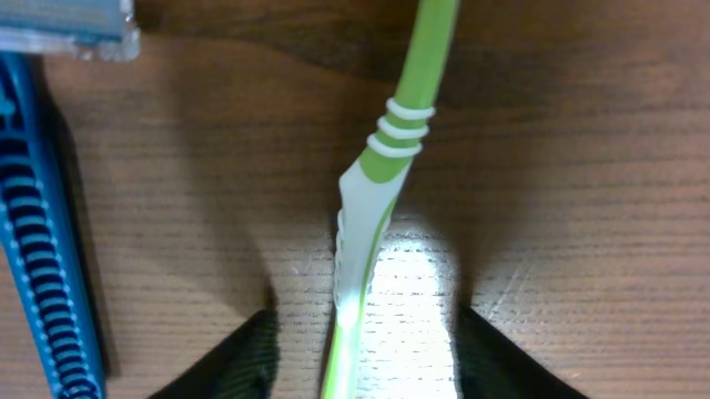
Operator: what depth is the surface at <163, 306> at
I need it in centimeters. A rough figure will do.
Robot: ~9 centimetres
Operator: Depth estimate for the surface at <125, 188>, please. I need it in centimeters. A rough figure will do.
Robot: ~8 centimetres
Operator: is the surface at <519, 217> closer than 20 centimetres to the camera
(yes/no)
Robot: yes
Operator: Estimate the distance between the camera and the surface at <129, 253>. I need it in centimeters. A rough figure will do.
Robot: ~9 centimetres
